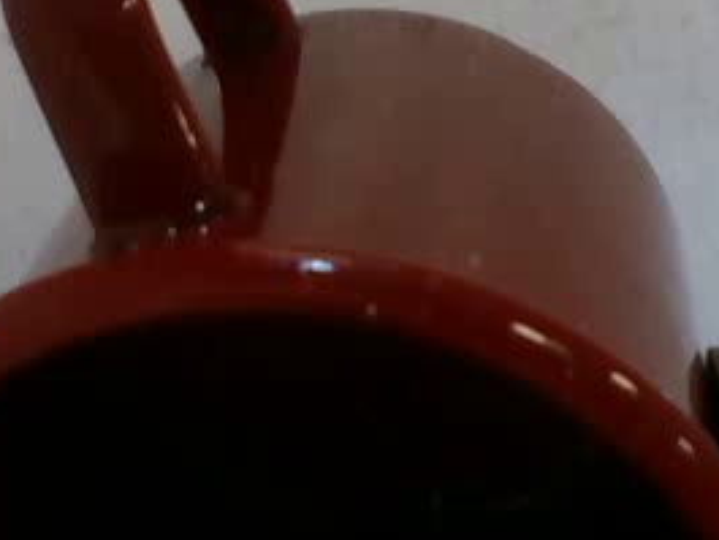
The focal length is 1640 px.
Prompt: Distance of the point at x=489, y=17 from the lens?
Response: 0.297 m

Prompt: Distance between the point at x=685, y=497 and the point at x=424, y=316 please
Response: 0.026 m

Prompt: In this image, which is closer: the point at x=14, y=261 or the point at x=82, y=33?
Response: the point at x=82, y=33

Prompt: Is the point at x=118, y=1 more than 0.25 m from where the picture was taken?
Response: no

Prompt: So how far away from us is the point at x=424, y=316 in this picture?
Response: 0.126 m

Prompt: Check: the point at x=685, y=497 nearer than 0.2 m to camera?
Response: yes

